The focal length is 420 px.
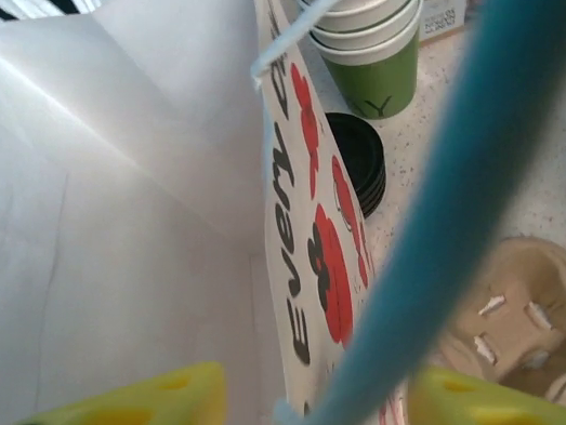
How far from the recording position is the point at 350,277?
0.18 metres

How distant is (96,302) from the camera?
0.18 metres

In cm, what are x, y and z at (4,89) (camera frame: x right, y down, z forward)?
(-9.9, -4.4, 15.6)

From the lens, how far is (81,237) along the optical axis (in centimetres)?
18.4

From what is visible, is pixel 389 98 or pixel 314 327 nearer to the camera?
pixel 314 327

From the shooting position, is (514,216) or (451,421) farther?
(514,216)

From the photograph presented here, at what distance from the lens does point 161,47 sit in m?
0.15

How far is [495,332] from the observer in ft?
0.95

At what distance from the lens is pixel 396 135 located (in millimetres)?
382

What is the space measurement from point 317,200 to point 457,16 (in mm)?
331

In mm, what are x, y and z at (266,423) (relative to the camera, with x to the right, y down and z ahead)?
(-13, 163, 319)

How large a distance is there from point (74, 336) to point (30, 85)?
0.318 ft

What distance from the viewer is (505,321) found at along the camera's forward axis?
0.29 m

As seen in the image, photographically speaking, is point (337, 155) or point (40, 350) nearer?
point (40, 350)

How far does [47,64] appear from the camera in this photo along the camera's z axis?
0.15 m

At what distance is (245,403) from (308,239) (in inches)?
9.00

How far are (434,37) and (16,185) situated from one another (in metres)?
0.38
